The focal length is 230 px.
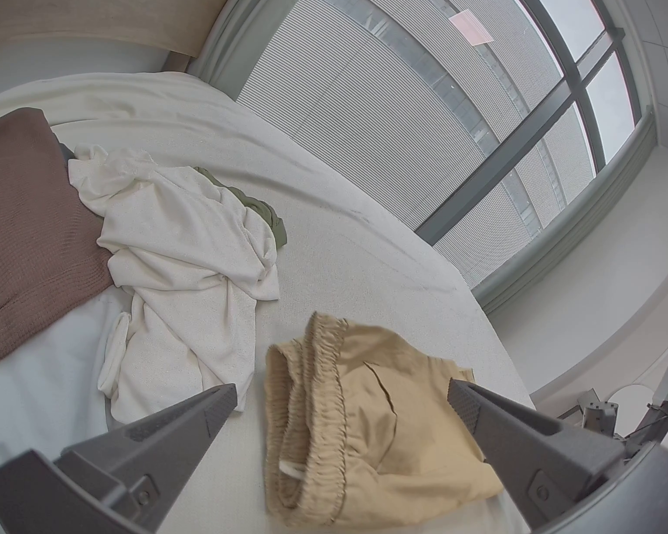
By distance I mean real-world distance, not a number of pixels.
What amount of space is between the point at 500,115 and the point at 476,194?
0.538m

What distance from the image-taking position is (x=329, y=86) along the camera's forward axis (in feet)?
2.975

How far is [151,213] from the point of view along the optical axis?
6.11 inches

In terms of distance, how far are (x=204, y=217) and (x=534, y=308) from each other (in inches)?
86.84

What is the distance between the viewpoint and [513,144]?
103.5 cm

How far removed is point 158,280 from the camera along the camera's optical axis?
0.128 meters

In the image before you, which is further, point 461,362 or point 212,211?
point 461,362

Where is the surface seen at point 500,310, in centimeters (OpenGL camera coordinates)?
(145.6, -37.6, -166.7)

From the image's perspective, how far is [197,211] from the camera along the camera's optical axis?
188mm

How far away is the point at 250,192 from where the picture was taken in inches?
14.58

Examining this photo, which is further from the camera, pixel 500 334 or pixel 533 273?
pixel 500 334

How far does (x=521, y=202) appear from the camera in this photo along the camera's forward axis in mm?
1255

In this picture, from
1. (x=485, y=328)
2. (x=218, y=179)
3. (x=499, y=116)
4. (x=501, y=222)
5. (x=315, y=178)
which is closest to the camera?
(x=218, y=179)

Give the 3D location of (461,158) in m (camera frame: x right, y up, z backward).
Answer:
(0.771, 0.668, -1.177)

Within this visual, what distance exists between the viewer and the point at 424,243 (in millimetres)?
1211

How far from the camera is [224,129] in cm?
48.2

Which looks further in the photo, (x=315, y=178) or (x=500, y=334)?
(x=500, y=334)

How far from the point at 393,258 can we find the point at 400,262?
0.120 ft

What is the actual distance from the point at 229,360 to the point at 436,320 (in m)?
0.516

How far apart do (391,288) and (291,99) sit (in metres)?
1.010

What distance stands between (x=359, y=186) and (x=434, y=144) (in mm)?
503

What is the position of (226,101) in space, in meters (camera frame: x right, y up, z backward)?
(-0.419, 0.642, -0.705)

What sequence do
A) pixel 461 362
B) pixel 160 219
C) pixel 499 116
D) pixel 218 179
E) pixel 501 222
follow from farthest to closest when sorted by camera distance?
pixel 501 222
pixel 499 116
pixel 461 362
pixel 218 179
pixel 160 219
